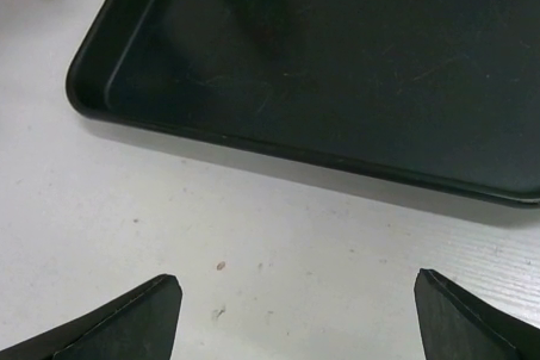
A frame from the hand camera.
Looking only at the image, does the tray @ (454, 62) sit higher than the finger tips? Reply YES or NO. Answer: YES
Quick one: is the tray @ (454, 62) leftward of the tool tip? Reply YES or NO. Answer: NO
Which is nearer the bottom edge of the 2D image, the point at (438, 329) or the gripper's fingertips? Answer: the point at (438, 329)
